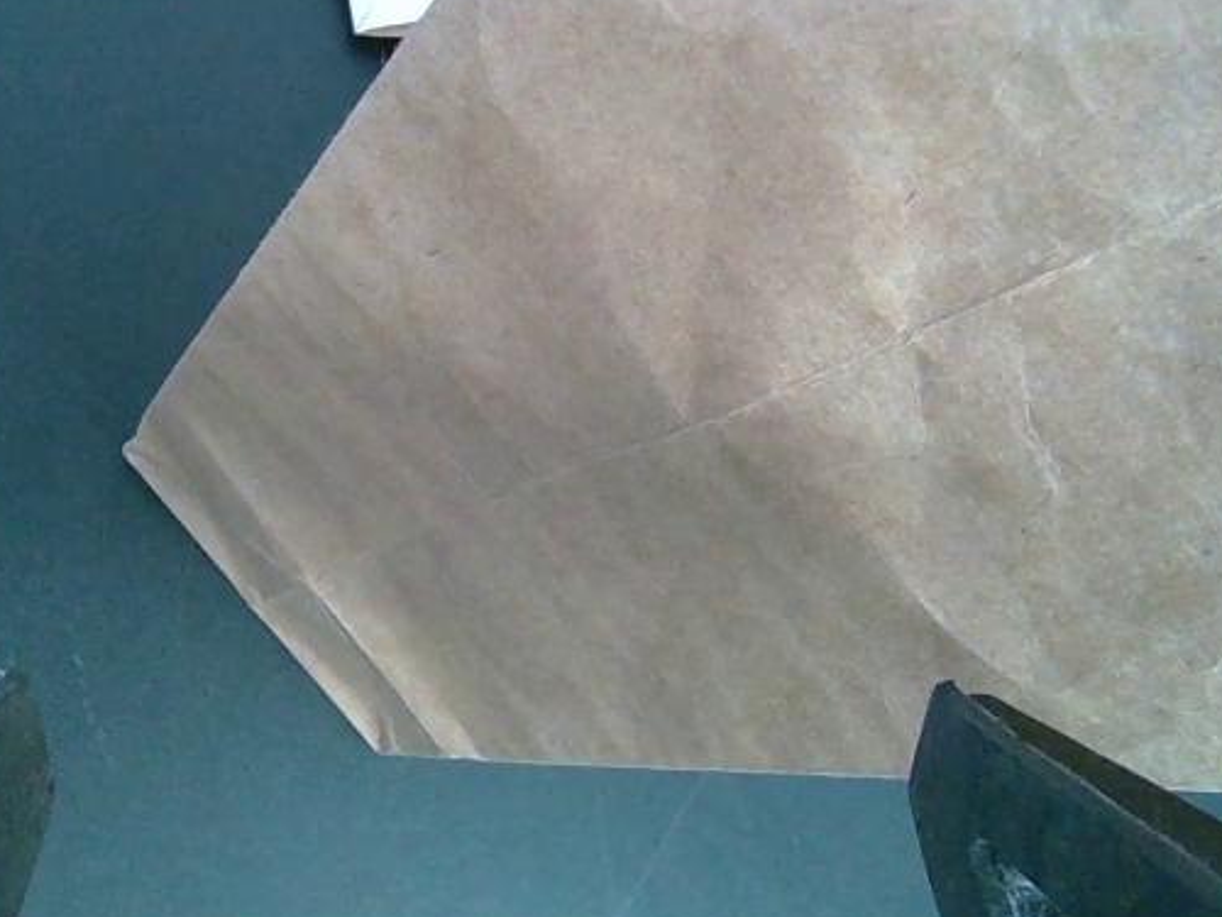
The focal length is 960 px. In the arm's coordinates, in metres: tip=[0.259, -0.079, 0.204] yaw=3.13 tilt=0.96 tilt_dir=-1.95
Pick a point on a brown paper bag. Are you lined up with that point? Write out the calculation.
Brown paper bag: at (736, 355)
Where the gripper would land if lowered straight down: (153, 797)
Error right in the picture: about 0.026 m
Error up in the picture: about 0.042 m
Picture right, in the arm's axes = (cos(yaw), sin(yaw)) = (cos(3.13), sin(3.13)) = (-1.000, 0.012)
Picture up, in the arm's axes = (-sin(yaw), cos(yaw)) = (-0.012, -1.000)
Move = error right * picture right + error up * picture up = 0.026 * (-1.000, 0.012) + 0.042 * (-0.012, -1.000) = (-0.027, -0.042) m
Goal = tip + move = (0.259, -0.079) + (-0.027, -0.042) = (0.232, -0.121) m
Length of the move = sqrt((-0.027)^2 + (-0.042)^2) = 0.050 m
Lined up (within 0.02 m)? 0.050 >= 0.02, so no
